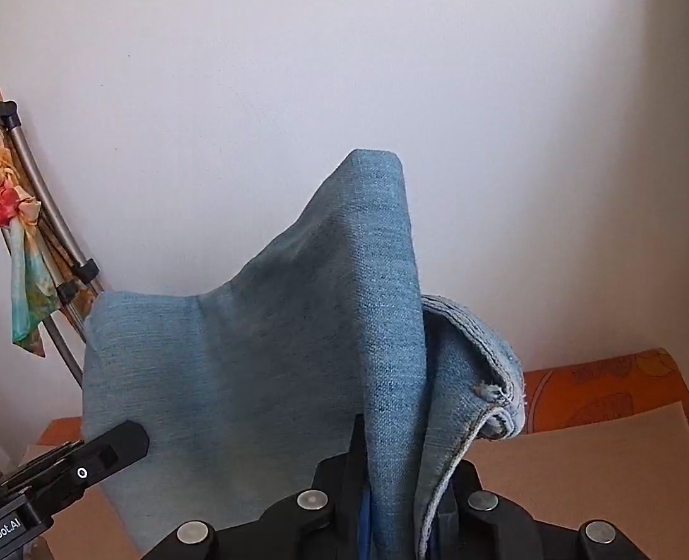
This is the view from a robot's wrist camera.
How much larger is the depth of the spot at [57, 240] than that of the spot at [361, 88] (millimeters)? Answer: 95 mm.
how far the spot at [162, 222] from the spot at [511, 149]
Give it in millimeters. Answer: 319 mm.
Would you say the spot at [413, 148] or the spot at [162, 222] is farther from the camera? Answer: The spot at [162, 222].
Quick one: depth of the spot at [209, 157] (millimeters)? Answer: 311 mm.
Work out how far the spot at [404, 158] is from the camera's viewpoint. Give it in millimeters. Answer: 292 mm.
Compute the depth of the spot at [511, 149] in camera coordinates. Give it in millimeters. Answer: 274 mm.
If you stretched a string from the spot at [361, 88] straight to the spot at [404, 158], how long would it be (millimeters)? Answer: 65 mm.
